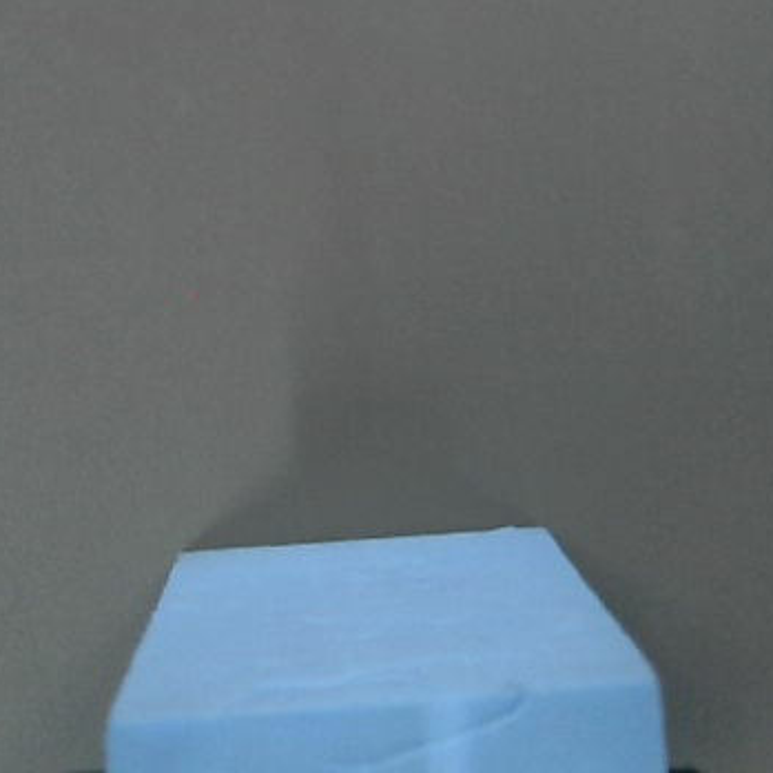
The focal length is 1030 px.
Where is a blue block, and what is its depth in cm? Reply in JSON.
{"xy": [455, 652], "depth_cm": 12.8}
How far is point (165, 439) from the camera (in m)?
0.17
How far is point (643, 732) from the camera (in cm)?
11.5
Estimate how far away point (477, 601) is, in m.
0.14
